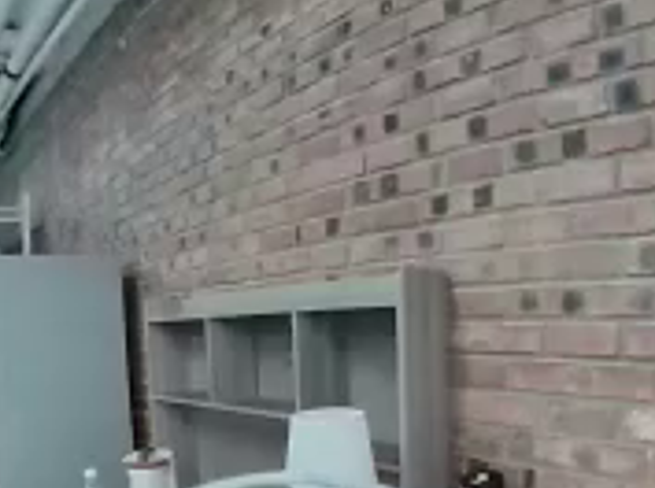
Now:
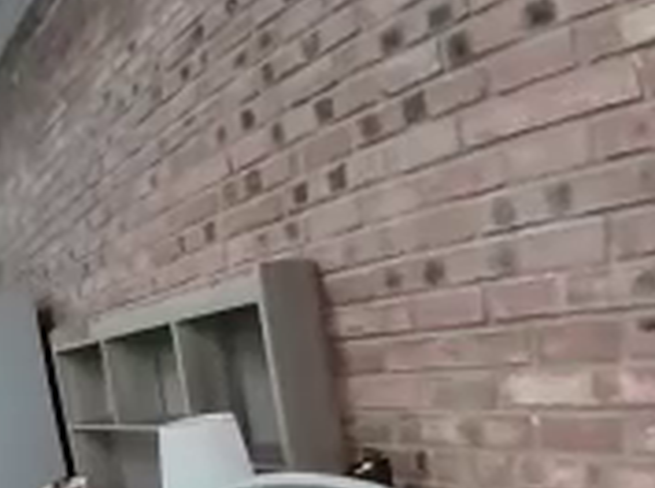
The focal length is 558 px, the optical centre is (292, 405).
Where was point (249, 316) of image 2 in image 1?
[381, 317]
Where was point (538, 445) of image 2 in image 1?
[650, 478]
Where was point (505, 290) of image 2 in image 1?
[640, 330]
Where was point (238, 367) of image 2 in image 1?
[348, 364]
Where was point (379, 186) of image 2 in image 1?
[526, 211]
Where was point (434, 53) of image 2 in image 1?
[601, 95]
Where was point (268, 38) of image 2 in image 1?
[423, 47]
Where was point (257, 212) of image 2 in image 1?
[388, 215]
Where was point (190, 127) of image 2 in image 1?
[324, 120]
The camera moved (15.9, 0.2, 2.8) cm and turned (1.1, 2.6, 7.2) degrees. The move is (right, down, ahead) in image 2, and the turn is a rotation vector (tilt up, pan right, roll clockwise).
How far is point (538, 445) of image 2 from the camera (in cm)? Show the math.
In image 1: (650, 478)
Lens distortion: too large to triangulate
Estimated depth ~ 71.3 cm
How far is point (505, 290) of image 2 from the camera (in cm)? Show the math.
In image 1: (640, 330)
Lens distortion: too large to triangulate
Estimated depth ~ 70.3 cm
